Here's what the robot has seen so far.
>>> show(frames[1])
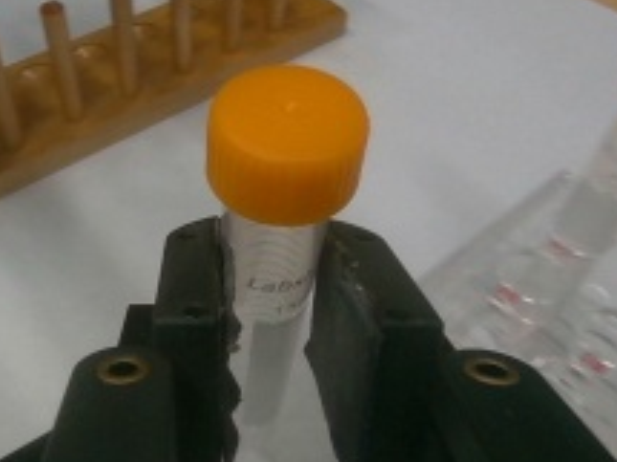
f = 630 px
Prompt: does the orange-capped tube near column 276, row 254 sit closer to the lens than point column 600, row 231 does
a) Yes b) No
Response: a) Yes

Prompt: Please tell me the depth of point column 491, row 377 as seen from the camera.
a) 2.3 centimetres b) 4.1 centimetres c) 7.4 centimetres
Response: c) 7.4 centimetres

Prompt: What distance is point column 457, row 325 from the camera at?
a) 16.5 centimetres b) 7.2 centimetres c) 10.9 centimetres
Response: a) 16.5 centimetres

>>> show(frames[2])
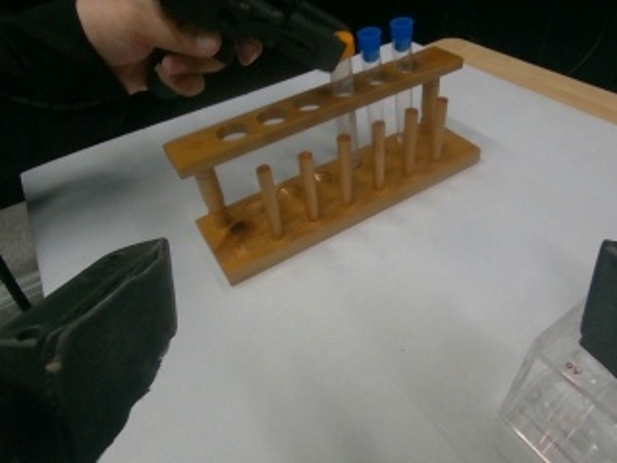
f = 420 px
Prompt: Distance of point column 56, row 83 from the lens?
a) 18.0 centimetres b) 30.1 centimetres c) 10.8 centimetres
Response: b) 30.1 centimetres

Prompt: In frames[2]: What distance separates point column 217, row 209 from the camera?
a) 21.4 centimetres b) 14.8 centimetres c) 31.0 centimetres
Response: c) 31.0 centimetres

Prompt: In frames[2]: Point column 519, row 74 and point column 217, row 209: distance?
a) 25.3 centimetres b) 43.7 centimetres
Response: b) 43.7 centimetres

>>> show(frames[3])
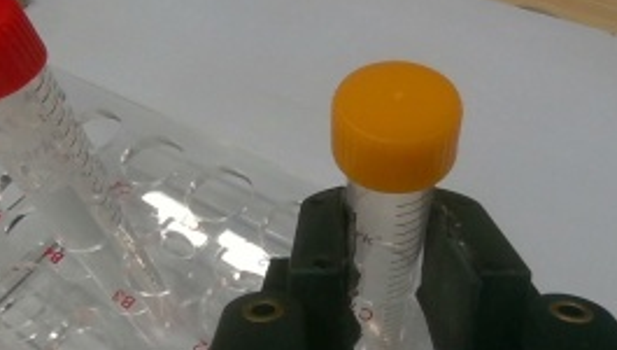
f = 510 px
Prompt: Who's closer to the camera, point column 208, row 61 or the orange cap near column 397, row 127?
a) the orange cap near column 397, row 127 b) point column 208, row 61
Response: a) the orange cap near column 397, row 127

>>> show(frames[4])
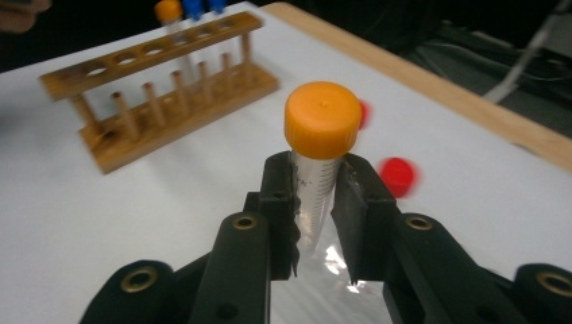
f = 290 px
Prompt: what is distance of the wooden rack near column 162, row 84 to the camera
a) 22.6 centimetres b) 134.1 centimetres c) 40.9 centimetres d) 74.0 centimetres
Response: c) 40.9 centimetres

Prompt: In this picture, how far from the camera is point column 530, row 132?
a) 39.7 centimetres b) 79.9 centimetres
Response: a) 39.7 centimetres

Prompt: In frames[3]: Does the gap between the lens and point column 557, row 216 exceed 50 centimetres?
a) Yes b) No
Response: b) No

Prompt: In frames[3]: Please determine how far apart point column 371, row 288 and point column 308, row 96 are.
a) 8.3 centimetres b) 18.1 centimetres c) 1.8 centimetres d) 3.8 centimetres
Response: b) 18.1 centimetres

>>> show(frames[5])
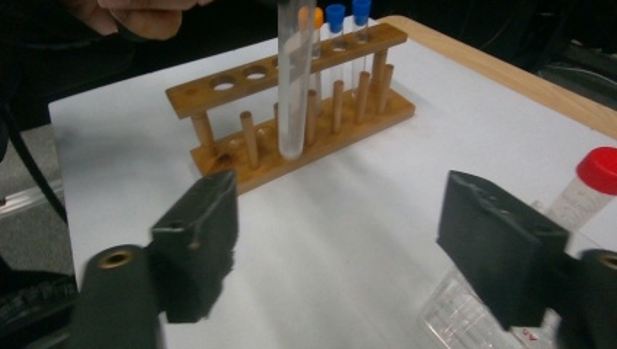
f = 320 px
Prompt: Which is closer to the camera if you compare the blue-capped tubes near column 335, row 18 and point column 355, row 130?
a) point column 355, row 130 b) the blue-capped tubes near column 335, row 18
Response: b) the blue-capped tubes near column 335, row 18

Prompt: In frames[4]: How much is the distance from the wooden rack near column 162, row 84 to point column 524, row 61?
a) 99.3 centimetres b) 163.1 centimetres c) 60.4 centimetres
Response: b) 163.1 centimetres

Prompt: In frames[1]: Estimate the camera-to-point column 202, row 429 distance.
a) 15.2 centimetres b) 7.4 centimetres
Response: b) 7.4 centimetres

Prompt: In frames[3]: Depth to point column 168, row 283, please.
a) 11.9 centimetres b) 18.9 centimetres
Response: a) 11.9 centimetres

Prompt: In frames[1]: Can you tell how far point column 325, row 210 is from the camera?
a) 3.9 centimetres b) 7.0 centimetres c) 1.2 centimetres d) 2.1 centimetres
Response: b) 7.0 centimetres

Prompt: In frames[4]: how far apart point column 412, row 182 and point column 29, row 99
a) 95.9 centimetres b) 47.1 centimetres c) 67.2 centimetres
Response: b) 47.1 centimetres

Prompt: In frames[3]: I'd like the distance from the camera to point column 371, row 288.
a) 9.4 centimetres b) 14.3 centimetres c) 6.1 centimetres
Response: a) 9.4 centimetres

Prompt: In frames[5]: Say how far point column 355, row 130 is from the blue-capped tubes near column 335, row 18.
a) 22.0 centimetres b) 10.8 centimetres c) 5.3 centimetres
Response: b) 10.8 centimetres

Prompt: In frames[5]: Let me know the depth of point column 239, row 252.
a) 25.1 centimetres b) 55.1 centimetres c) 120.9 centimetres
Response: a) 25.1 centimetres

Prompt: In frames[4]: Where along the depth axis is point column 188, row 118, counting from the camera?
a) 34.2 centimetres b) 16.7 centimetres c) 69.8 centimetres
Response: a) 34.2 centimetres

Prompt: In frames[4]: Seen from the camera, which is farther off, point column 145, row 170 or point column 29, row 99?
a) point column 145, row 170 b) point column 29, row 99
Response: b) point column 29, row 99

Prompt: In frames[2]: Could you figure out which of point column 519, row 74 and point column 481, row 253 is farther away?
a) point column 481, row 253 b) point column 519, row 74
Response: b) point column 519, row 74

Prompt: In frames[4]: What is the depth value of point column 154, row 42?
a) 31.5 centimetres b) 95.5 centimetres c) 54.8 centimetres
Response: a) 31.5 centimetres

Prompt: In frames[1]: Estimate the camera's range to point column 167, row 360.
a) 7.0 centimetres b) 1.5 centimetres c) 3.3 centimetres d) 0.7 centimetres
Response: a) 7.0 centimetres

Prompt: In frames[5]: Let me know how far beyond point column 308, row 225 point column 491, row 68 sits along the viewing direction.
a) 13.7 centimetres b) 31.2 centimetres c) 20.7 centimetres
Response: c) 20.7 centimetres

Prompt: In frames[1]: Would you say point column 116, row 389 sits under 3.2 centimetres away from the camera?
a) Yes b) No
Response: b) No

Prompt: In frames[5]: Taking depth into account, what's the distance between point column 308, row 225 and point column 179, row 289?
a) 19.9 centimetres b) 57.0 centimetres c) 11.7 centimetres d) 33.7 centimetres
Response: a) 19.9 centimetres

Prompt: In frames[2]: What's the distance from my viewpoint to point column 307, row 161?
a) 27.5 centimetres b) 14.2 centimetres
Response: a) 27.5 centimetres

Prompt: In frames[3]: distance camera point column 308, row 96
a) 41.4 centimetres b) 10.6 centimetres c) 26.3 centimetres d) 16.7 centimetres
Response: c) 26.3 centimetres

